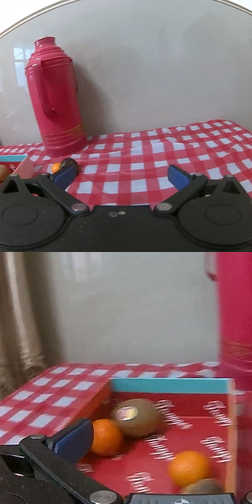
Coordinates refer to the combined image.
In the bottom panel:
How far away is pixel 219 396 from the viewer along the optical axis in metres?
0.325

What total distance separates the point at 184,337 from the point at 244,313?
0.703 feet

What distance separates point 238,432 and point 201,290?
0.319 metres

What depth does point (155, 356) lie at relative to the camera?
60.4 cm

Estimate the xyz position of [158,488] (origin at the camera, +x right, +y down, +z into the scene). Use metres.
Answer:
(0.028, 0.110, 0.248)

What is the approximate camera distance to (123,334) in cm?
61.6

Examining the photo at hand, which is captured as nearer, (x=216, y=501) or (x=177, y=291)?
(x=216, y=501)

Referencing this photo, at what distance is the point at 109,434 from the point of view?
0.294 metres

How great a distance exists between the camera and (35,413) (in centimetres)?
43.5

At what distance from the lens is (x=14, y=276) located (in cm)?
58.8

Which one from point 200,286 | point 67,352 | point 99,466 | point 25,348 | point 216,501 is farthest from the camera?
point 67,352

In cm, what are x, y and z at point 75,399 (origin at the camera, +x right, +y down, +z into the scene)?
(-8.9, 3.7, 46.3)

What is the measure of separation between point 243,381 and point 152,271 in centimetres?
30.1

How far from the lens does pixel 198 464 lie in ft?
0.743

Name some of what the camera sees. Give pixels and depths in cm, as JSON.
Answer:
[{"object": "brown fruit", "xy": [203, 486], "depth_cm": 19.6}, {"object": "red tray", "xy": [219, 420], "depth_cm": 33.1}, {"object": "stickered kiwi", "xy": [134, 417], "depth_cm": 31.1}]

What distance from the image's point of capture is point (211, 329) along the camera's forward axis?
52.4 centimetres

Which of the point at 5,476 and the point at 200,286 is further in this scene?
the point at 200,286

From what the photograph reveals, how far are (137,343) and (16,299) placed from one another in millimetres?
327
